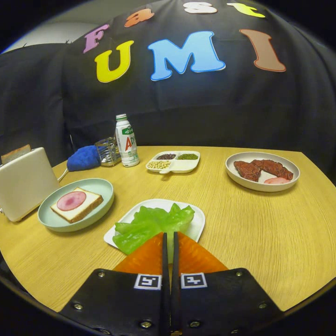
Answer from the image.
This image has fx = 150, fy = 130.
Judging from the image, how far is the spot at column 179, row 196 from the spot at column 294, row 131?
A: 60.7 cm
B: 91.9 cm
A
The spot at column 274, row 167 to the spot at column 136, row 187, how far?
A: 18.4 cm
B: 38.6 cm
B
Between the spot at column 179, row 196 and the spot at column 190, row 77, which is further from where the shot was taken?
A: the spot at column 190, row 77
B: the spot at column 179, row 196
A
